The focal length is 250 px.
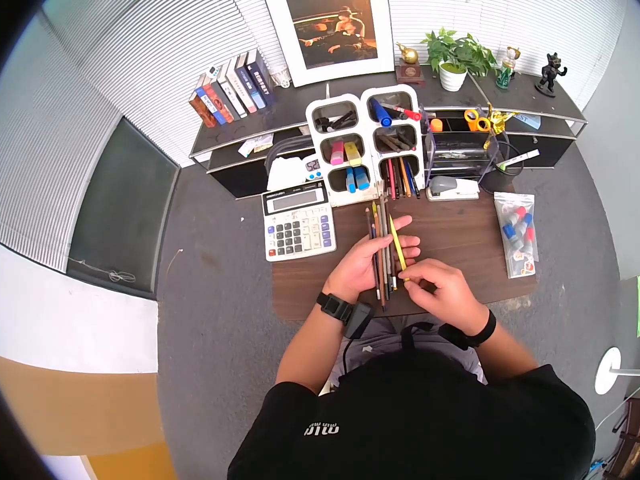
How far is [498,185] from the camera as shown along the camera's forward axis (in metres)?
0.434

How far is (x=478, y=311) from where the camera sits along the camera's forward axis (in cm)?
32.5

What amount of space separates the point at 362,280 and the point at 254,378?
107.3 centimetres

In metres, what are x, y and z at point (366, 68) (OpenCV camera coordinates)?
(0.204, -0.813, 0.947)

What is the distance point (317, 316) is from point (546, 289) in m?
1.342

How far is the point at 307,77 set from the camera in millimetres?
1005

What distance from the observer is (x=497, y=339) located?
0.304 meters

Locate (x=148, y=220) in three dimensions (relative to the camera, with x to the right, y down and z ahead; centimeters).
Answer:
(-134.5, -13.9, 158.6)

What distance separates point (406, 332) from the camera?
0.557 meters

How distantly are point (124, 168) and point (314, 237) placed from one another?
1871 millimetres

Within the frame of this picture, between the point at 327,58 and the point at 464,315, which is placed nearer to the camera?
the point at 464,315

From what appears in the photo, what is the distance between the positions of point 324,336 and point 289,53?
3.742ft

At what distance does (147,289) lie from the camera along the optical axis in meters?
1.488

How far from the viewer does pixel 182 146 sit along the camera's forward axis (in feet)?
5.304

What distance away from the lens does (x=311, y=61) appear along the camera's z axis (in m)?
0.940

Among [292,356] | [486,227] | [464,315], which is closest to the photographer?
[464,315]

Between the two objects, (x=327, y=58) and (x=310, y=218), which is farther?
(x=327, y=58)

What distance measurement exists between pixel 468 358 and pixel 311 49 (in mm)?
1306

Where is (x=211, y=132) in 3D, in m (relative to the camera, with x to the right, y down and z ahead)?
(-0.601, -0.574, 1.159)

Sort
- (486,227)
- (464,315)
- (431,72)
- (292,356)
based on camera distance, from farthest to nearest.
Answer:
(431,72) > (486,227) > (292,356) > (464,315)

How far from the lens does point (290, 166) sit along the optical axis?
23.78 inches

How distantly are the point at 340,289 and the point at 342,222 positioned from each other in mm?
165
